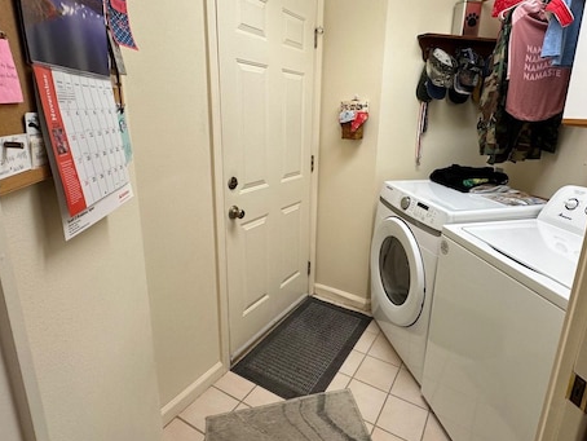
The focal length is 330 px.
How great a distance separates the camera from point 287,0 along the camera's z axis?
1.72 metres

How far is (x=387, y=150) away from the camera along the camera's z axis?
2023mm

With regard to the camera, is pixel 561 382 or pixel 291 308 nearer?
pixel 561 382

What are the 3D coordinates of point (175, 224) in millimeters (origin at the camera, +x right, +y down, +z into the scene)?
(-474, 7, 1432)

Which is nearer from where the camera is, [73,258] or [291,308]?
[73,258]

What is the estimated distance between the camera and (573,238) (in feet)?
3.93

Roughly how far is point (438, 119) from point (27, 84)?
2069 millimetres

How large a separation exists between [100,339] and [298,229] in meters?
1.52

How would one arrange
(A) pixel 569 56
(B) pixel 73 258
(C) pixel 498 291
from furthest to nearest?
(A) pixel 569 56 → (C) pixel 498 291 → (B) pixel 73 258

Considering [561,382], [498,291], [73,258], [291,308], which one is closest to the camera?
[561,382]

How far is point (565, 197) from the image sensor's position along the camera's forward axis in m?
1.33

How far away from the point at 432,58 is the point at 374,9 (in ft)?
1.49

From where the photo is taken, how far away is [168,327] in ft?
4.94

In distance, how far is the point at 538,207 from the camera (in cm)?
148

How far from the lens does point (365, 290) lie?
233cm

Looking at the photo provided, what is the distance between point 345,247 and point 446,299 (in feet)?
3.45

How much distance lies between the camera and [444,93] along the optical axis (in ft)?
6.15

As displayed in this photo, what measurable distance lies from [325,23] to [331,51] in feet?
0.60

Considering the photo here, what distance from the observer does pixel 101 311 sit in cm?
85

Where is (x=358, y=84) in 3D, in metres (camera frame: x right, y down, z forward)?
(0.42, -0.86, 1.97)

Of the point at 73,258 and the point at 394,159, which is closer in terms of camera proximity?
the point at 73,258

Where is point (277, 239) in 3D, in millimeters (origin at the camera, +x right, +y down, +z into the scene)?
(-83, 111, 2101)

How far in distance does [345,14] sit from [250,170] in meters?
1.17
